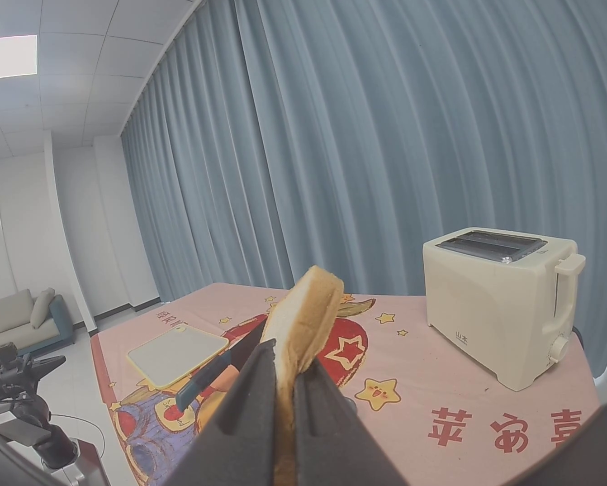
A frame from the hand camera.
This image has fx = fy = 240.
Prompt: what is distance of the point at <300, 69> to the camera
I need it in mm. No need to be exact.
Response: 1042 mm

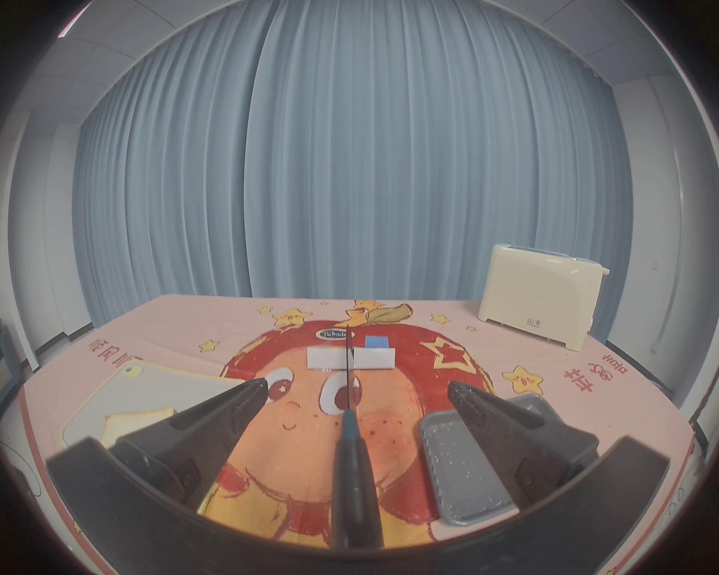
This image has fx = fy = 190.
Prompt: what is distance of the point at <459, 145> to the camera
I need it in mm. No need to be exact.
Response: 748 mm

